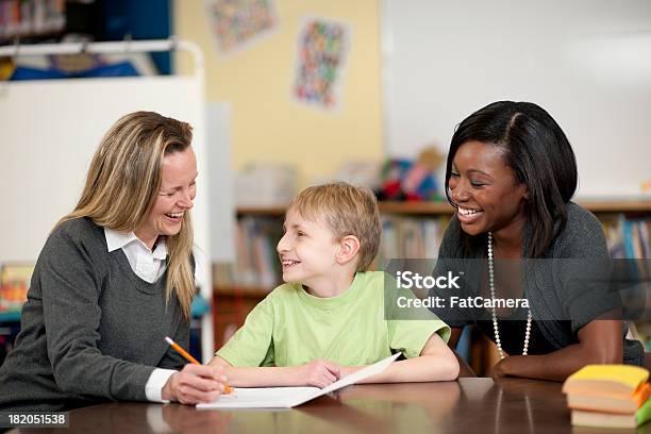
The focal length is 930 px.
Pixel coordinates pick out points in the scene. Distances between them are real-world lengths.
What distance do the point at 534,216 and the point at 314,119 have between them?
9.22ft

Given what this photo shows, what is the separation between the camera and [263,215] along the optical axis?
14.2 ft

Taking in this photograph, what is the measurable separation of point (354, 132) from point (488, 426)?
3108 mm

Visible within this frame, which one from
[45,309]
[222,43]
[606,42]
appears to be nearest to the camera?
[45,309]

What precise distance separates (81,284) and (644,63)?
104 inches

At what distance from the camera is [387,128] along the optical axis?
4145 mm

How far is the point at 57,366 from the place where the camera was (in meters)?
1.46

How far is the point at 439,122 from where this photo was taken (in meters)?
4.02

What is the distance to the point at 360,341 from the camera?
1.61m

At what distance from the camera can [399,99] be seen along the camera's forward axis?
13.5 ft

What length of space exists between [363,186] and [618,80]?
7.24ft

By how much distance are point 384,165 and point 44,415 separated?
2863 millimetres

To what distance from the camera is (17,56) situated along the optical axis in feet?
11.0

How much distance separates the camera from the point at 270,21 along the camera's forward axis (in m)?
4.46

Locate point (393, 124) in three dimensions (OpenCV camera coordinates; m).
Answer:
(0.30, -0.41, 4.13)

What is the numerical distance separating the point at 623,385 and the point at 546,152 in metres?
0.54

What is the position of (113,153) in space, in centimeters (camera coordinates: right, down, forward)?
(-36, -11, 159)

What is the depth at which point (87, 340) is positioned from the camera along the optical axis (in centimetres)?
147

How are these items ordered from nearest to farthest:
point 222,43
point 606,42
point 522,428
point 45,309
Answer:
point 522,428, point 45,309, point 606,42, point 222,43

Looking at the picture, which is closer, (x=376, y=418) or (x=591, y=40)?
(x=376, y=418)

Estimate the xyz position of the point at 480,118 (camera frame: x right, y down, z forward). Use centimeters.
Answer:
(27, -17, 163)

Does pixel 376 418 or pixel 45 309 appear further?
pixel 45 309
